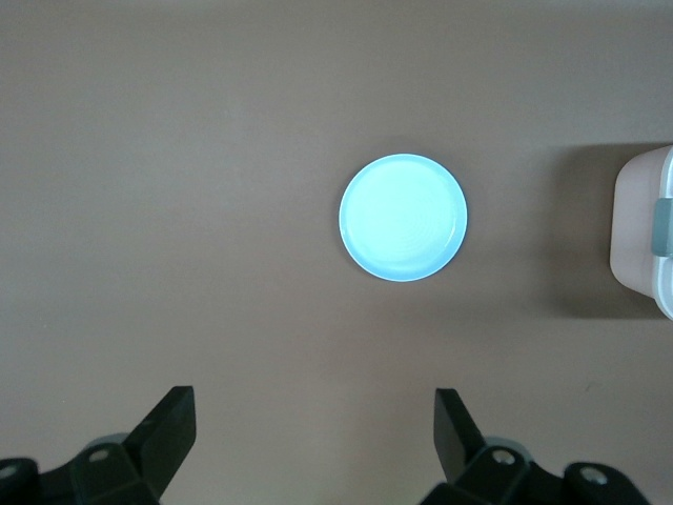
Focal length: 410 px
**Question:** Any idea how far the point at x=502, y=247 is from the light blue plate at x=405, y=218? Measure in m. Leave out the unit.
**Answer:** 0.154

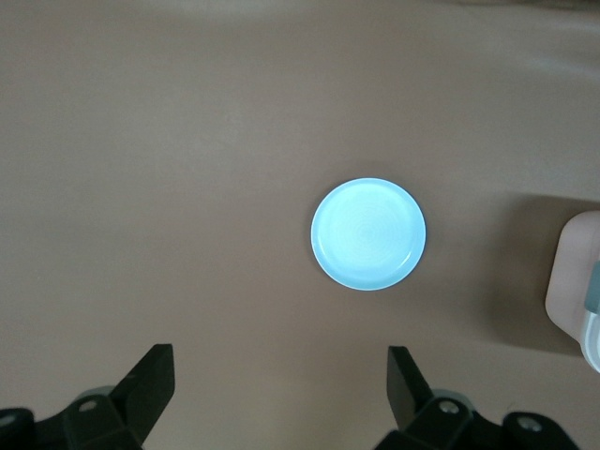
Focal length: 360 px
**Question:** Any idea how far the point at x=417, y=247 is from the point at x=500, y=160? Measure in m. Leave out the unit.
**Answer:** 0.193

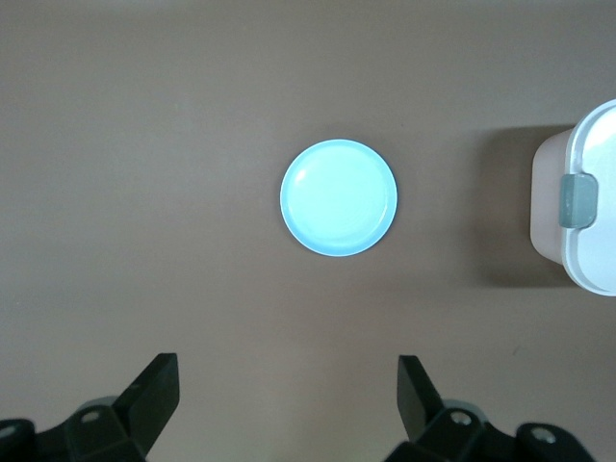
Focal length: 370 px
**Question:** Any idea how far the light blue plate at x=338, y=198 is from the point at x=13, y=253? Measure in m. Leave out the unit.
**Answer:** 0.586

